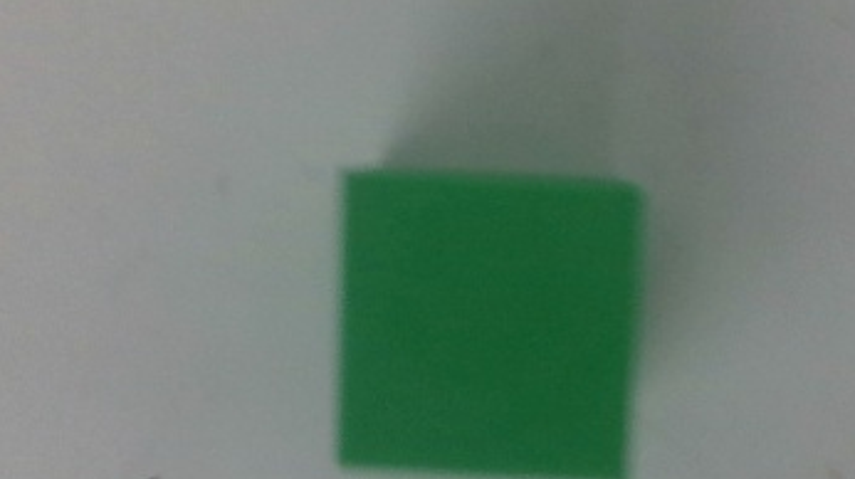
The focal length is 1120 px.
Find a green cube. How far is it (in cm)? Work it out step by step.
Pixel: (488, 258)
Opposite edges: (480, 472), (495, 176)
Apparent size = √((495 - 480)² + (472 - 176)²) = 296 px
Actual size ≈ 4.9 cm
Depth = focal length · actual size / apparent size = 1120 · 4.9 / 296 = 18.5 cm
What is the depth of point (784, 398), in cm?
23.6
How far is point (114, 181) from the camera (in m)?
0.237
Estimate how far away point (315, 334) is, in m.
0.238
